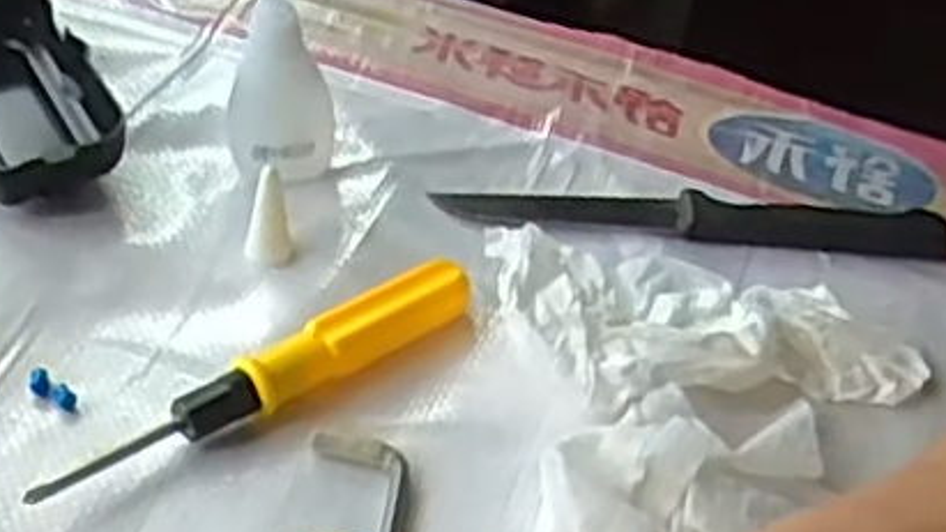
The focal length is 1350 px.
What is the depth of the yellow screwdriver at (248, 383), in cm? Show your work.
Edges: (24, 501), (468, 280)
Actual size across the line of sight ≈ 14.1 cm
Apparent size = √((468 − 24)² + (501 − 280)²) = 496 px
Distance = focal length × actual size / apparent size = 1350 × 14.1 / 496 = 38.4 cm
